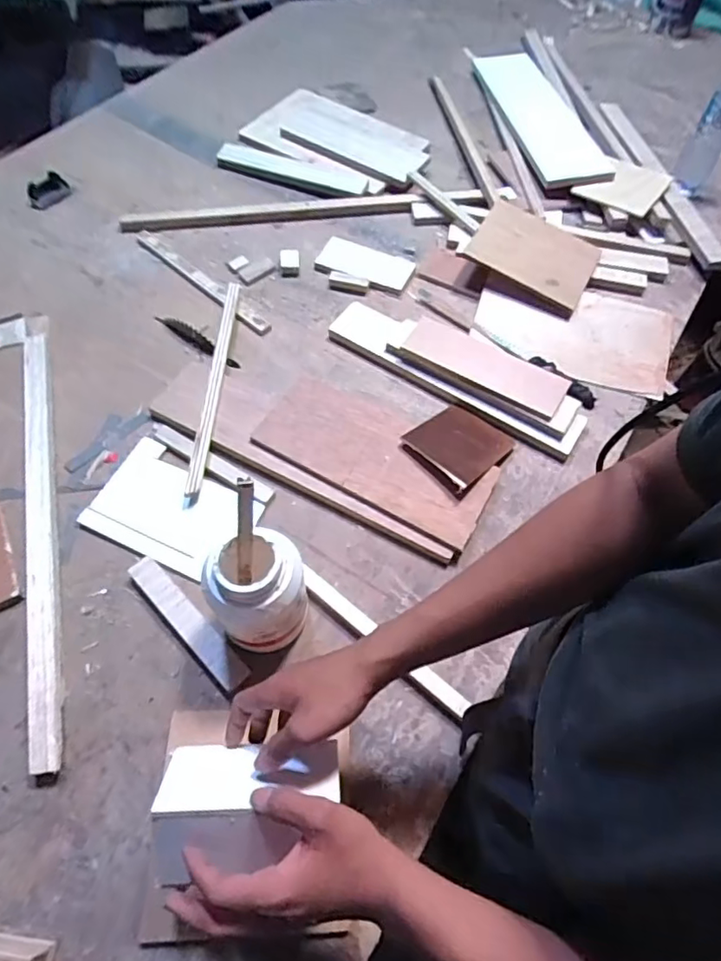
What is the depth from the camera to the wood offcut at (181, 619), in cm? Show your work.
Edges: (137, 562), (241, 687)
Actual size parallel to the image plane ≈ 18.2 cm
Size in the image = √((241 − 137)² + (687 − 562)²) = 163 px
Focal length ≈ 540 px
Distance from the camera = focal length × actual size / size in the image = 540 × 18.2 / 163 = 60.3 cm
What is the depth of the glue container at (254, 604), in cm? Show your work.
Edges: (257, 527), (257, 653)
Actual size parallel to the image plane ≈ 12.9 cm
Size in the image = 653 − 527 = 126 px
Distance from the camera = focal length × actual size / size in the image = 540 × 12.9 / 126 = 55.3 cm
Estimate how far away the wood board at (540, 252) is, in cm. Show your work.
Edges: (478, 229), (586, 285)
Actual size parallel to the image plane ≈ 20.4 cm
Size in the image = √((586 − 478)² + (285 − 229)²) = 122 px
Distance from the camera = focal length × actual size / size in the image = 540 × 20.4 / 122 = 90.3 cm
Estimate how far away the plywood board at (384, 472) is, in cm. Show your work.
Edges: (277, 400), (482, 511)
Actual size parallel to the image plane ≈ 30.8 cm
Size in the image = √((482 − 277)² + (511 − 400)²) = 233 px
Distance from the camera = focal length × actual size / size in the image = 540 × 30.8 / 233 = 71.4 cm
